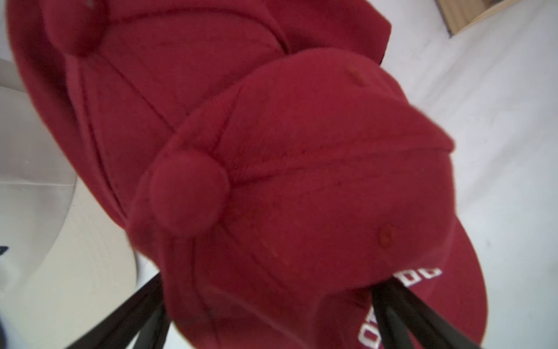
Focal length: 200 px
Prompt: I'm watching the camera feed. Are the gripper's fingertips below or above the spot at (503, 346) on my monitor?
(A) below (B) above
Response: (B) above

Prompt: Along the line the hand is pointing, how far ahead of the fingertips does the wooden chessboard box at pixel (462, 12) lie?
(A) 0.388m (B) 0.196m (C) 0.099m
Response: (C) 0.099m

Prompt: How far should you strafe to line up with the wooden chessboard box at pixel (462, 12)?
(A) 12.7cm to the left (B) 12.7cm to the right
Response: (B) 12.7cm to the right

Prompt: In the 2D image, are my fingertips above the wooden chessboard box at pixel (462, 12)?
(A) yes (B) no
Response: (B) no

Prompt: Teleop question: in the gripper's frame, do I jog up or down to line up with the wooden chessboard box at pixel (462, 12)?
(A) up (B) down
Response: (A) up

